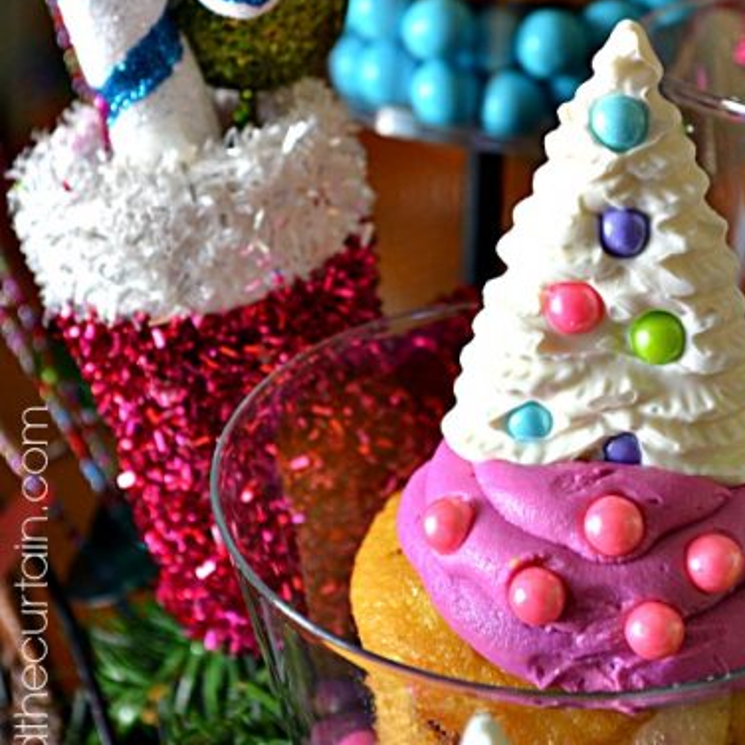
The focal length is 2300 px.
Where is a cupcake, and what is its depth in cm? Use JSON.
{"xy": [607, 468], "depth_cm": 34.8}
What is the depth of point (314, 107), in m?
0.401
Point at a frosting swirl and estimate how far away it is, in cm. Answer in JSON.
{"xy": [625, 581], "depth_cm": 33.7}
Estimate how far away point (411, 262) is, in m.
0.511
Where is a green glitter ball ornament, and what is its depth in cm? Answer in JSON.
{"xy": [274, 30], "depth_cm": 38.9}
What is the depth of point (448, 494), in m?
0.352
